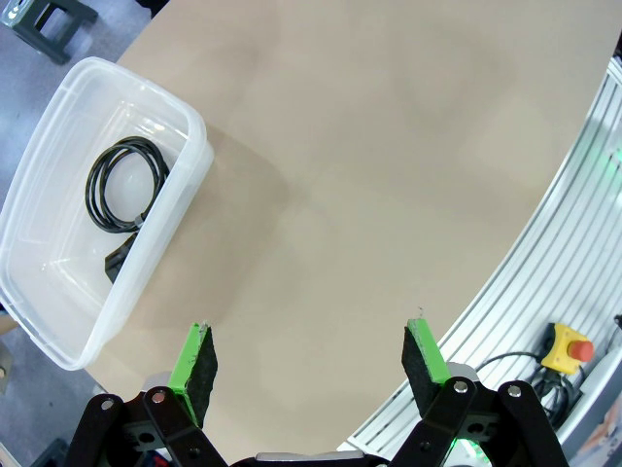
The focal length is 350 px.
Depth-wise, which is further back, the spot at pixel column 29, row 162 or the spot at pixel column 520, row 42? Reply in plain English.
Looks like the spot at pixel column 520, row 42.
how far away is the spot at pixel column 221, row 420 from the camera in this shot
Round it. Reply in plain English.
It's 43 cm away.
Is the spot at pixel column 328, row 450 at less than 70 cm from the camera? Answer yes or no.
yes
What's the range from the camera to the spot at pixel column 206, row 45? Round it. Reply in plain English.
The camera is 42 cm from the spot at pixel column 206, row 45.
I want to know how far the spot at pixel column 342, row 19 is from the camera. Round it. Reply in plain English.
Looks like 41 cm.
Tell me the distance from the viewpoint to the spot at pixel column 409, row 248. Round it. Reply in plain English.
It's roughly 41 cm from the lens.
need distance the spot at pixel column 342, row 19 to the spot at pixel column 206, row 45
Round it. Reply in plain English.
Somewhere around 19 cm.
